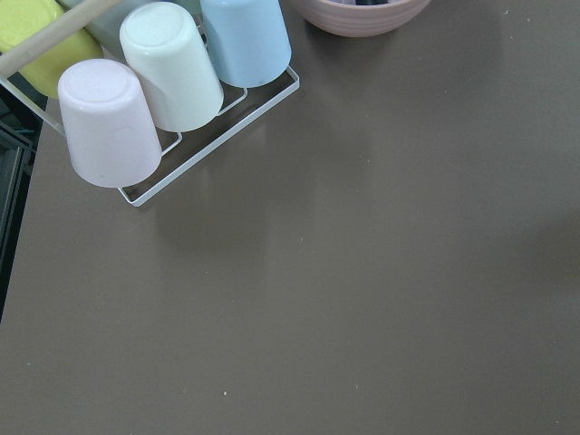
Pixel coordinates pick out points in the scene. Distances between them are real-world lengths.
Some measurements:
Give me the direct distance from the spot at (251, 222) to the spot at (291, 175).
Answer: 66 millimetres
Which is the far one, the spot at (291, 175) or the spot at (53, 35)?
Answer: the spot at (291, 175)
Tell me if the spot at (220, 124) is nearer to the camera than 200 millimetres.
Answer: no
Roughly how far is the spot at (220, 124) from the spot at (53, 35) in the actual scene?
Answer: 190 millimetres
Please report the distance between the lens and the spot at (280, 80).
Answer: 474 millimetres
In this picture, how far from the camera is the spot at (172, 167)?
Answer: 459 millimetres
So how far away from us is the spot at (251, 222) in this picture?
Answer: 439 millimetres
